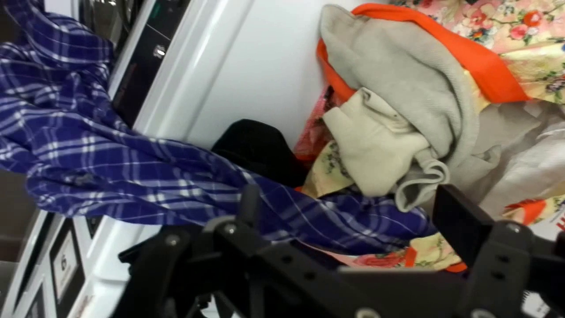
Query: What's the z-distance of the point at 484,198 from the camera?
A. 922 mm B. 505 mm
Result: B
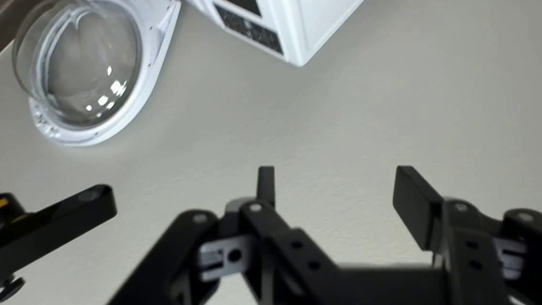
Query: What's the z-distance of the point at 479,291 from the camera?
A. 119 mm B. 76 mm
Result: B
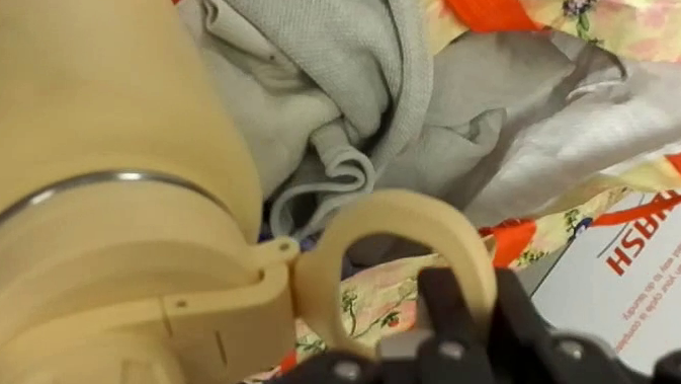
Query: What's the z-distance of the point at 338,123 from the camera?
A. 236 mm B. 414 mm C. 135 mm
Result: B
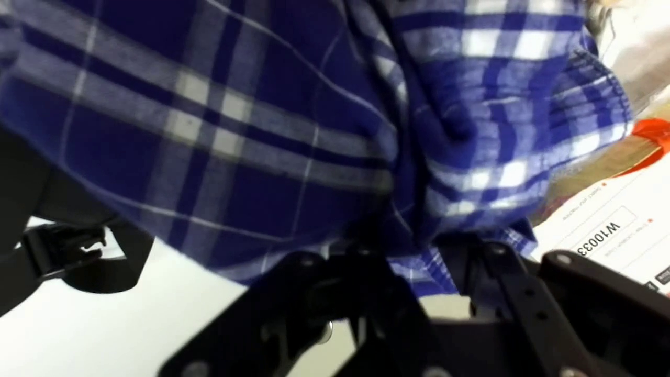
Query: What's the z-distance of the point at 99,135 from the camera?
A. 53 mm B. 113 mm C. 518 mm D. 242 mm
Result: B
